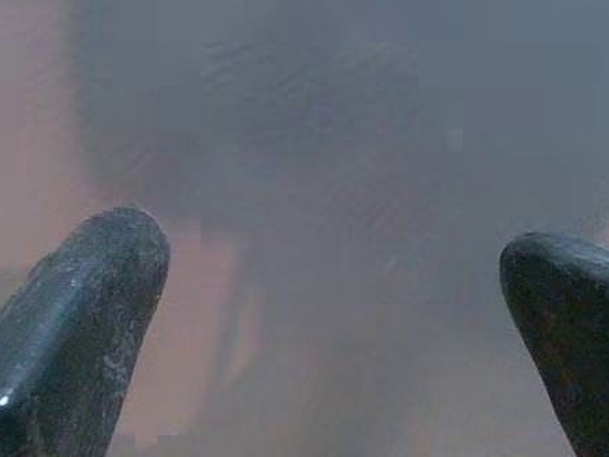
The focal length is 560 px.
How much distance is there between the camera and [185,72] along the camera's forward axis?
114 millimetres

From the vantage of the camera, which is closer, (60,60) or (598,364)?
(598,364)

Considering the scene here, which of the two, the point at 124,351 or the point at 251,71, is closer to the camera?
the point at 124,351

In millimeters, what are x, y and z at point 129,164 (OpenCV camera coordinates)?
(-40, -14, 125)

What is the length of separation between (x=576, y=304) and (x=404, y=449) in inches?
4.36

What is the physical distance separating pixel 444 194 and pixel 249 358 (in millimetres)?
69

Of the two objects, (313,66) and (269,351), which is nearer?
(313,66)

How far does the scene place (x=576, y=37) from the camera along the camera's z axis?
0.111 metres

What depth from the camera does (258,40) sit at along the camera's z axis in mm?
111

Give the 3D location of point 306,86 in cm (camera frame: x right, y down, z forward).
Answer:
(0.0, -3.0, 11.6)

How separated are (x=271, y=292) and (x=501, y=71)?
0.076m

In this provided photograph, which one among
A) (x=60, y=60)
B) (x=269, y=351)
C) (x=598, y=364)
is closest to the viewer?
(x=598, y=364)

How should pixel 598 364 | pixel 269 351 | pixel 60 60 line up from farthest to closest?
1. pixel 269 351
2. pixel 60 60
3. pixel 598 364

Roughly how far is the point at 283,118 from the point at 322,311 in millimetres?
54

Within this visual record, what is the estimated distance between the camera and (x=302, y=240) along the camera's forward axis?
13.6 centimetres

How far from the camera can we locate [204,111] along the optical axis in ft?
0.389

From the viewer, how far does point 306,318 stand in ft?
0.488

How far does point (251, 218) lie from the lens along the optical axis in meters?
0.133

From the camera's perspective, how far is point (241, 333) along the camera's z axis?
151 mm

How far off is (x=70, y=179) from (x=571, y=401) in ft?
0.355

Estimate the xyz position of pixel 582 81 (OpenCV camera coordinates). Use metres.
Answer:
(0.058, -0.031, 0.116)

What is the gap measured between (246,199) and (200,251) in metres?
0.019

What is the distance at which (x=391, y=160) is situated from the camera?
126mm
